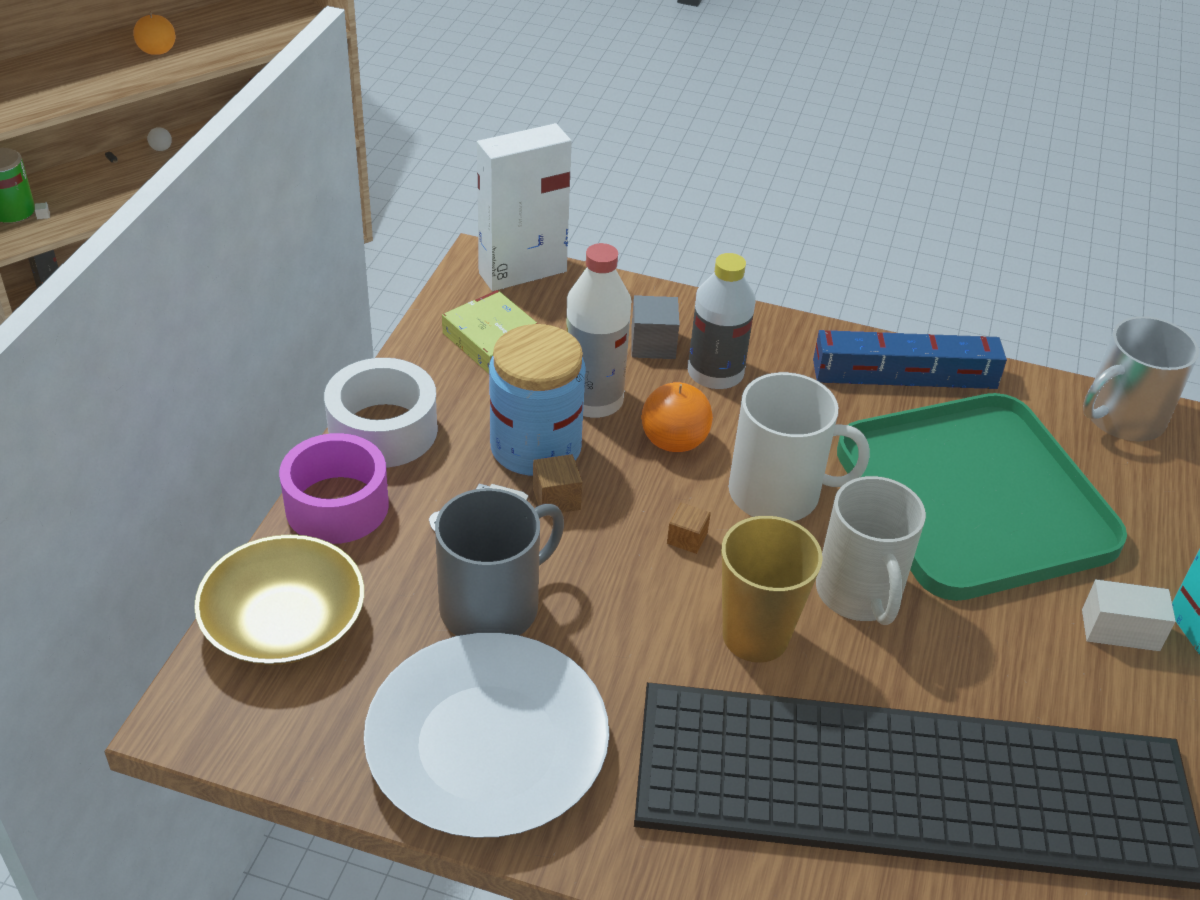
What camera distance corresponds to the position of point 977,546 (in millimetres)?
1298

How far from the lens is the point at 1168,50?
11.789 ft

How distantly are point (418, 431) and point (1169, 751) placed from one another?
2.335 feet

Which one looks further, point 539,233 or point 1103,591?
point 539,233

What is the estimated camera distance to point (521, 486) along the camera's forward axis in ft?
4.367

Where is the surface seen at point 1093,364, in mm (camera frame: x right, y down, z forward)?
(937, -162, 2659)

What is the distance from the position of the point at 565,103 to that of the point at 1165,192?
1364mm

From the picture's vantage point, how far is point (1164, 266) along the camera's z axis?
9.522ft

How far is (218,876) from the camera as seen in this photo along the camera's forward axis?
1744 millimetres

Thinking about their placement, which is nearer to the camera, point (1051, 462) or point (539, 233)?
point (1051, 462)

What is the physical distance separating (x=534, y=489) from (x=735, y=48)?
243.9 cm

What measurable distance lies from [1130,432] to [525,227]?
2.167 ft

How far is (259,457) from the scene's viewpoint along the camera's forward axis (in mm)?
1558

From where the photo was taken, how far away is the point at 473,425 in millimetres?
1389

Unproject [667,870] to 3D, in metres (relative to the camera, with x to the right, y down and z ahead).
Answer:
(0.050, 0.314, 1.048)

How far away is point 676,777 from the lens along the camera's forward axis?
1087mm

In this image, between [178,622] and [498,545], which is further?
[178,622]
